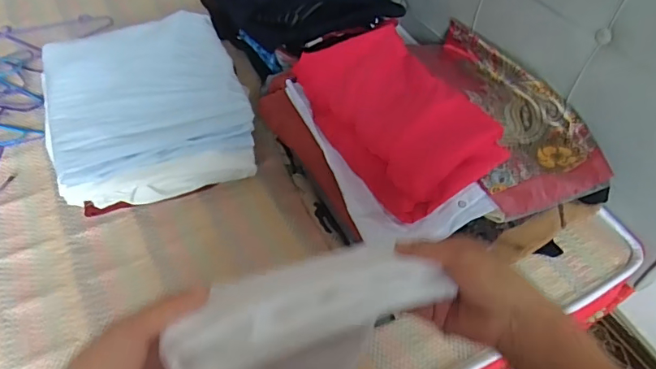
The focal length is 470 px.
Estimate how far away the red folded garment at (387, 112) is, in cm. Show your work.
Edges: (337, 43), (462, 190)
True span ≈ 31.9 cm
Span in the image = √((462 − 337)² + (190 − 43)²) = 193 px
Distance = focal length × true span / span in the image = 470 × 31.9 / 193 = 77.7 cm
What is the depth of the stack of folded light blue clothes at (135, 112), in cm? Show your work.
Edges: (45, 144), (248, 95)
True span ≈ 35.7 cm
Span in the image = √((248 − 45)² + (144 − 95)²) = 209 px
Distance = focal length × true span / span in the image = 470 × 35.7 / 209 = 80.3 cm
